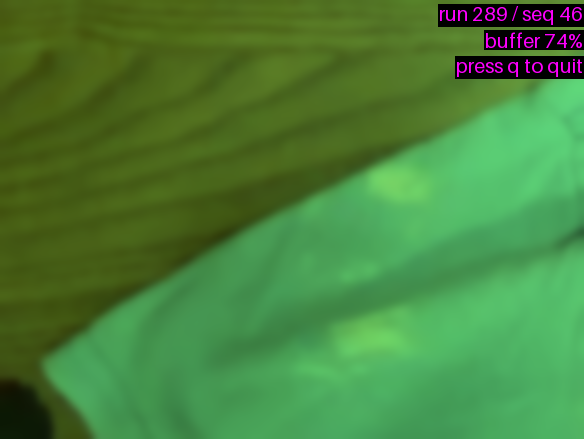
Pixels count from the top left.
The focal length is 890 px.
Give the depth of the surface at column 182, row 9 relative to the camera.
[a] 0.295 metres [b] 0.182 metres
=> [a]
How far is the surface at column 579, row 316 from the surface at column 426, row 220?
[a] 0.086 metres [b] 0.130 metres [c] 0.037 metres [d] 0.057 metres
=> [d]
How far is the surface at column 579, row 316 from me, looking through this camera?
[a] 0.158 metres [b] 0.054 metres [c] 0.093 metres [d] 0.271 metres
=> [d]
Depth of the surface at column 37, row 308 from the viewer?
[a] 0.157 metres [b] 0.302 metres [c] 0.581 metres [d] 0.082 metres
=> [b]
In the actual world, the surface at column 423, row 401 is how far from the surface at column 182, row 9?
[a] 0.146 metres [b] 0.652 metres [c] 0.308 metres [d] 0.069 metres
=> [a]
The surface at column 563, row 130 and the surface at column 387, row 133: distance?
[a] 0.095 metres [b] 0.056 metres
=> [b]
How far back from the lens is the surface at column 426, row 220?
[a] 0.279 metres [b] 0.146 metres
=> [a]
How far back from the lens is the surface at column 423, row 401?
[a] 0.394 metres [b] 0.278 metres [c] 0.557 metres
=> [b]
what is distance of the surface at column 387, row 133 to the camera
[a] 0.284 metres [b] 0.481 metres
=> [a]
